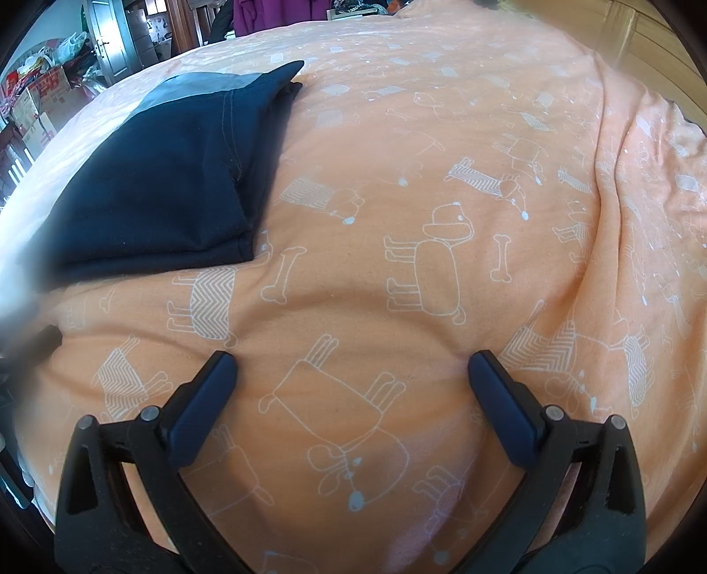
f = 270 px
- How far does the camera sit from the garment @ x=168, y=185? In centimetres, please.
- About 13.4 cm from the camera.
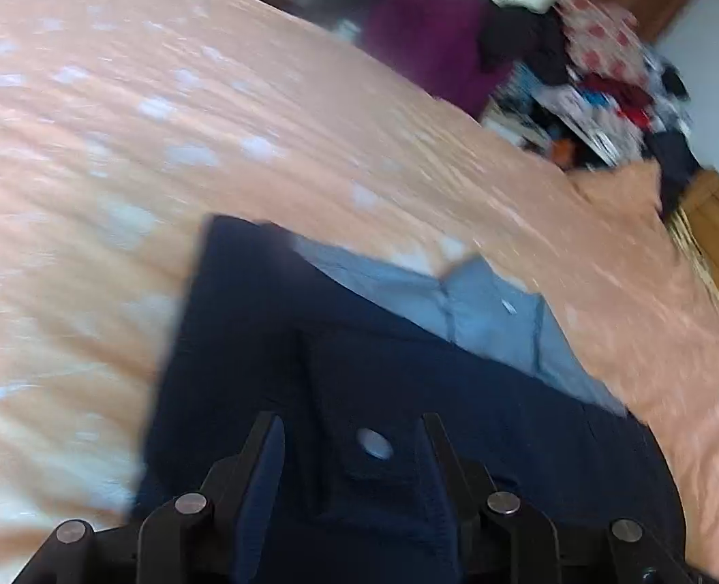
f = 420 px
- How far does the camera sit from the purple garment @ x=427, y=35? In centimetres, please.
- About 120.7 cm from the camera.
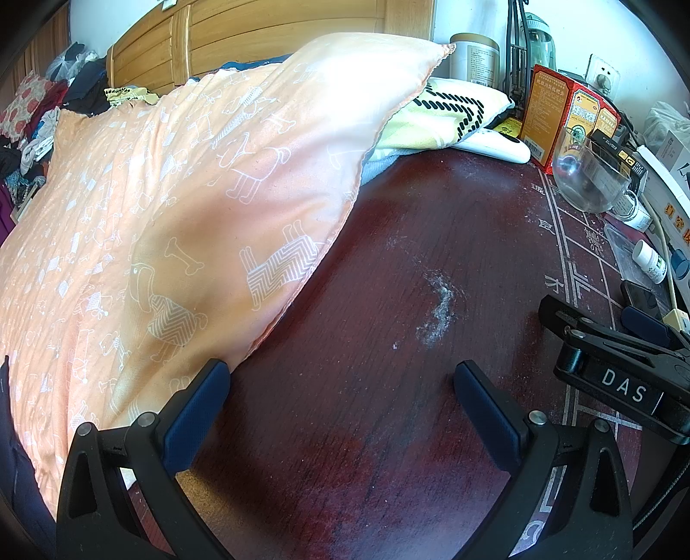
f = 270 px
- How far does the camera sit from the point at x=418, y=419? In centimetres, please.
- About 10.8 cm from the camera.
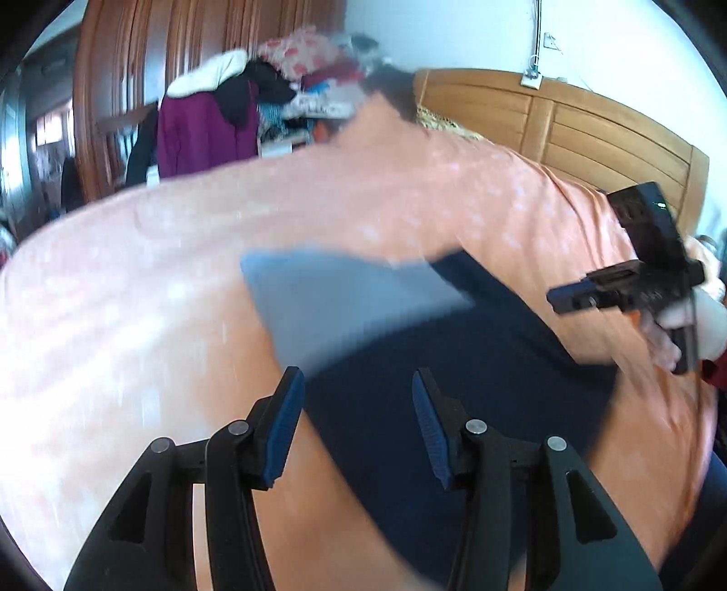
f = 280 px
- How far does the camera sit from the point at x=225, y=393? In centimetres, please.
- About 21.2 cm from the camera.
